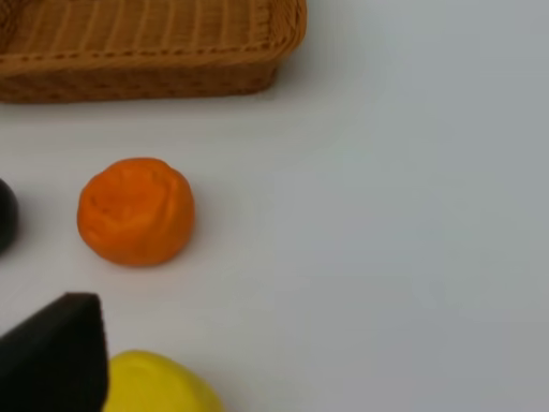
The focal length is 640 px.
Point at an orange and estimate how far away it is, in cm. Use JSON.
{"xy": [136, 208], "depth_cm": 42.0}
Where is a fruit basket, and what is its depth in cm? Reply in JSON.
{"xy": [165, 12], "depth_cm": 61.5}
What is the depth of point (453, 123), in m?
0.53
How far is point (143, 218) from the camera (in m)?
0.42
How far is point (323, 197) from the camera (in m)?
0.48
